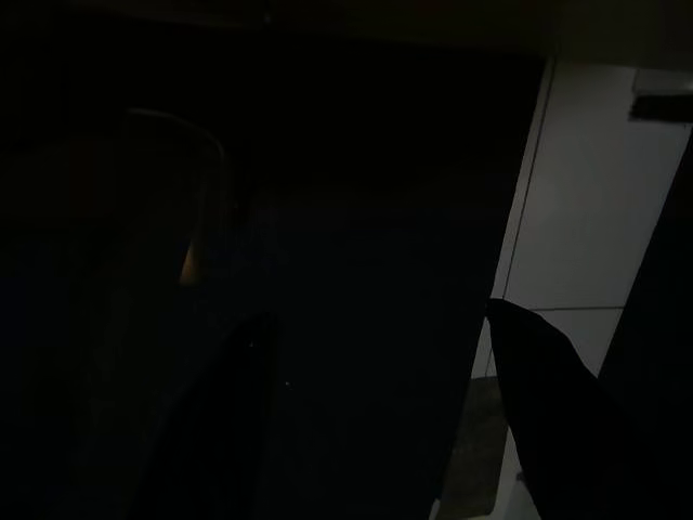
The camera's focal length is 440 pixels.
(1) Distance of point (x=413, y=198) from the lens? In metres, please.
Solution: 0.574 m
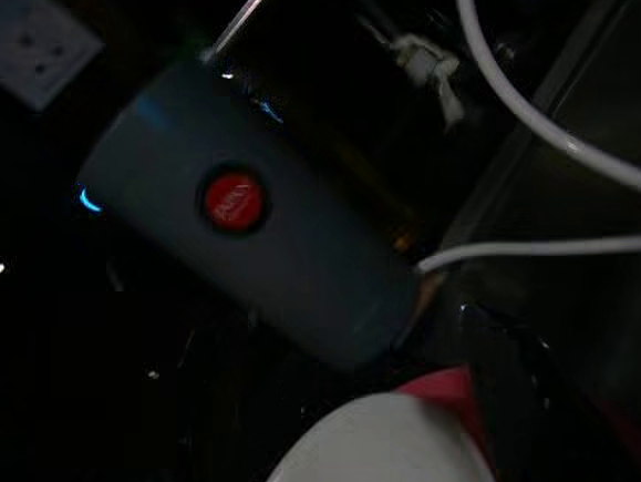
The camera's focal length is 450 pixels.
(2) Distance of point (x=33, y=14) from the lens? In metres, please.
Solution: 0.383 m
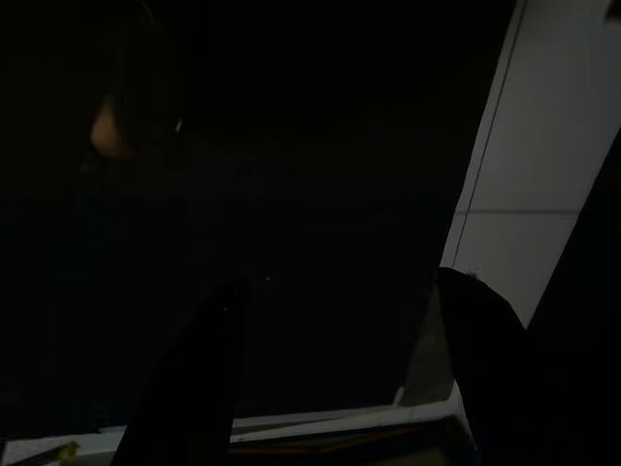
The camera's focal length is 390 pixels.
(3) Distance of point (x=553, y=227) from the lens? In metres, please.
Solution: 0.698 m
